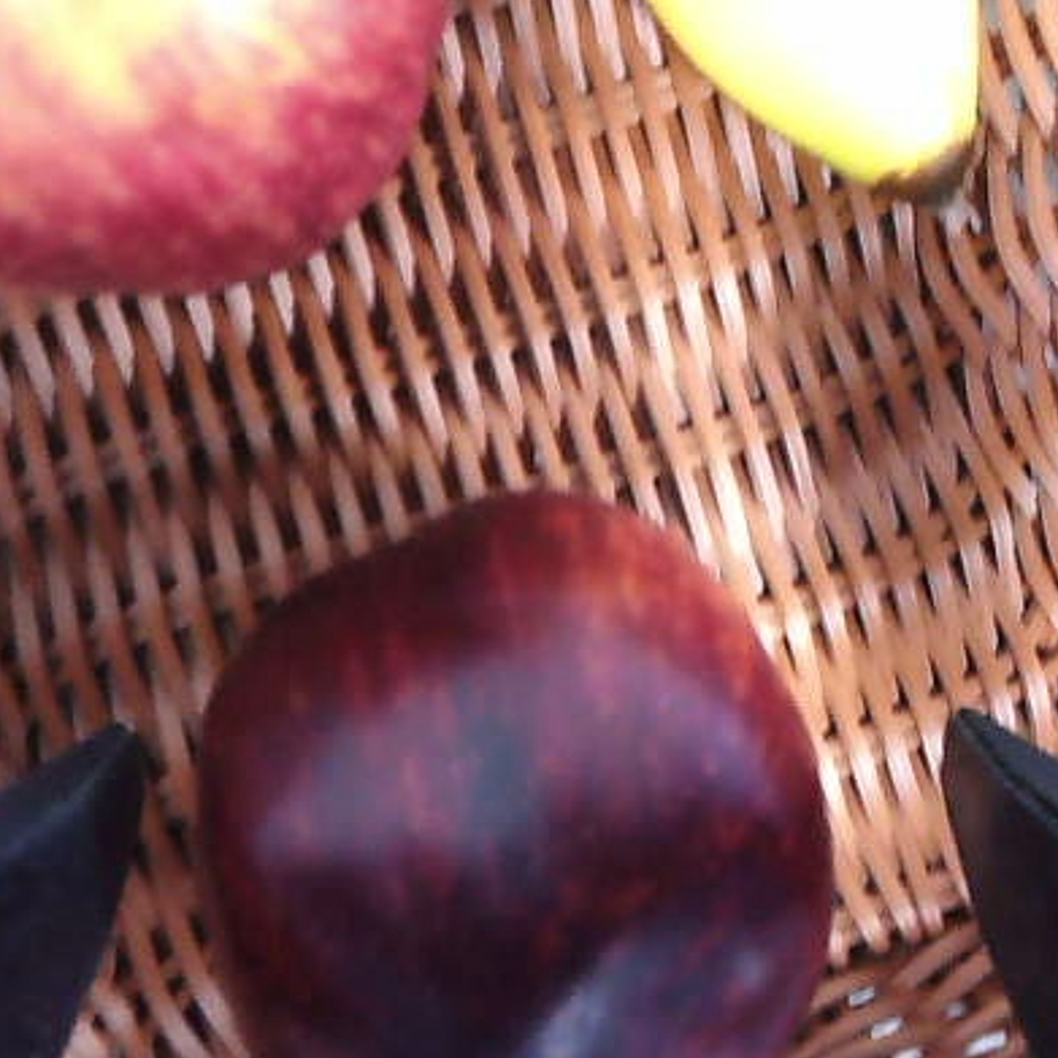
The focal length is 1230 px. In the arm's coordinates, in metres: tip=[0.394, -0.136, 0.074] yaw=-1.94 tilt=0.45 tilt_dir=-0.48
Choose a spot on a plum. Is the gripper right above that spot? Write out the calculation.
Plum: pixel (515, 805)
Where the gripper would land: (558, 751)
Offset right in the picture ≈ -0.005 m
Offset up in the picture ≈ -0.001 m
Picture right, in the arm's axes = (cos(yaw), sin(yaw)) = (cos(-1.94), sin(-1.94)) = (-0.361, -0.933)
Picture up, in the arm's axes = (-sin(yaw), cos(yaw)) = (0.933, -0.361)
Move = offset right · picture right + offset up · picture up = -0.005 · (-0.361, -0.933) + (-0.001) · (0.933, -0.361) = (0.001, 0.005) m
Goal = tip + move = (0.394, -0.136) + (0.001, 0.005) = (0.395, -0.131) m
Length of the move = √(0.001² + 0.005²) = 0.005 m
Lined up (within 0.02 m)? 0.005 < 0.02, so yes
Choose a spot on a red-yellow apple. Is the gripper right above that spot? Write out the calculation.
Red-yellow apple: pixel (44, 33)
Where the gripper would land: (558, 751)
Offset right in the picture ≈ -0.040 m
Offset up in the picture ≈ 0.059 m
Picture right, in the arm's axes = (cos(yaw), sin(yaw)) = (cos(-1.94), sin(-1.94)) = (-0.361, -0.933)
Picture up, in the arm's axes = (-sin(yaw), cos(yaw)) = (0.933, -0.361)
Move = offset right · picture right + offset up · picture up = -0.040 · (-0.361, -0.933) + 0.059 · (0.933, -0.361) = (0.069, 0.016) m
Goal = tip + move = (0.394, -0.136) + (0.069, 0.016) = (0.463, -0.120) m
Length of the move = √(0.069² + 0.016²) = 0.071 m
Lined up (within 0.02 m)? 0.071 ≥ 0.02, so no
